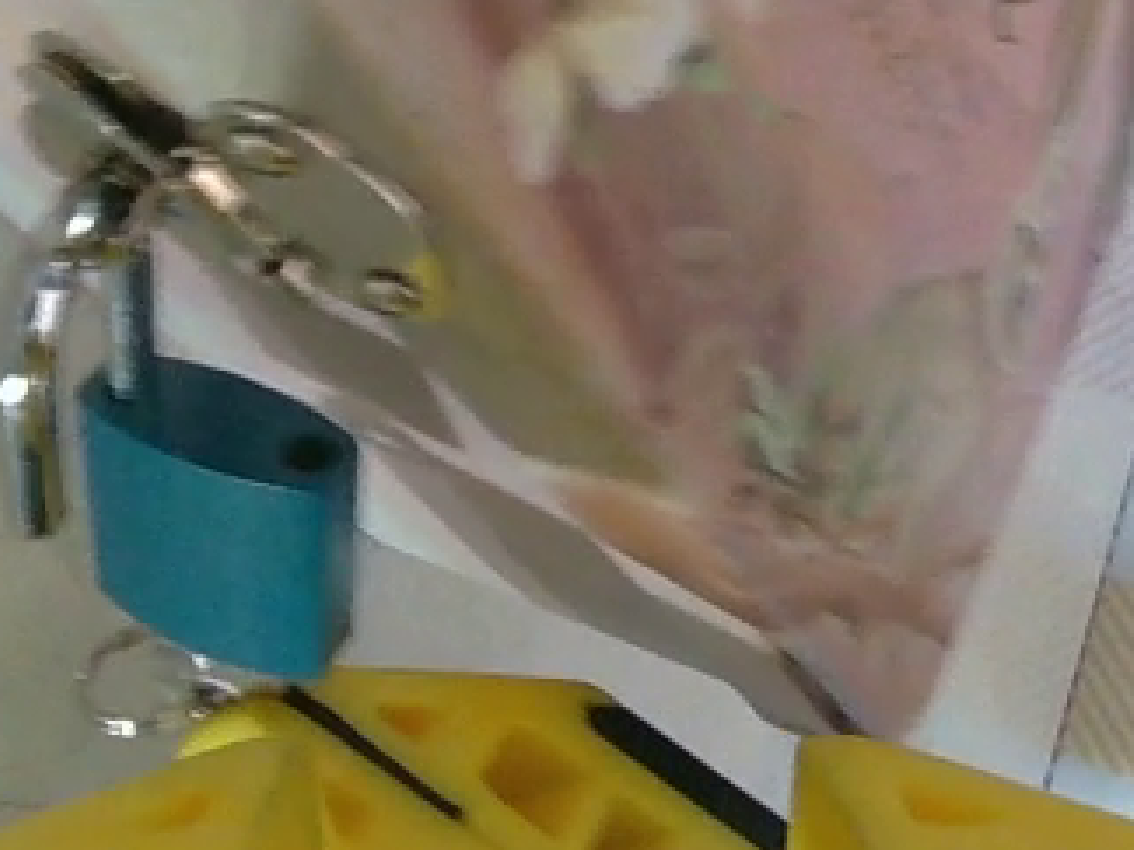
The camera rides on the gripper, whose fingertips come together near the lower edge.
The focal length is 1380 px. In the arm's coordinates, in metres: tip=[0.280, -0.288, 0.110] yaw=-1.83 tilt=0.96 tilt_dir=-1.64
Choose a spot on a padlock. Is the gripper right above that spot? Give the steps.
Padlock: pixel (218, 536)
Where the gripper would land: (133, 618)
Gap right in the image: about 0.002 m
Gap up in the image: about 0.009 m
Image right, in the arm's axes = (cos(yaw), sin(yaw)) = (cos(-1.83), sin(-1.83)) = (-0.256, -0.967)
Image up, in the arm's axes = (-sin(yaw), cos(yaw)) = (0.967, -0.256)
Move = gap right * image right + gap up * image up = 0.002 * (-0.256, -0.967) + 0.009 * (0.967, -0.256) = (0.008, -0.004) m
New position = tip + move = (0.280, -0.288) + (0.008, -0.004) = (0.288, -0.292) m
Length of the move = sqrt(0.008^2 + (-0.004)^2) = 0.009 m
Lined up (within 0.02 m)? 0.009 < 0.02, so yes
